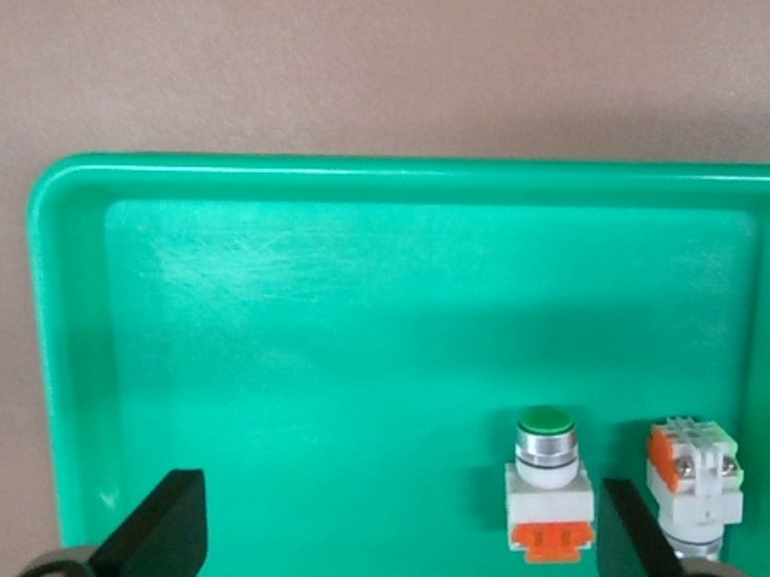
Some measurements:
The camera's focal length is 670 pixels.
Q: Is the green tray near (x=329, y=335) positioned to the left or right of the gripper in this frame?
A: Left.
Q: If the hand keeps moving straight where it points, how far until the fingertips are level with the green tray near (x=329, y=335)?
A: Approximately 145 millimeters.
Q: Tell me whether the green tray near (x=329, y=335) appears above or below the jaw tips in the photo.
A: Above.
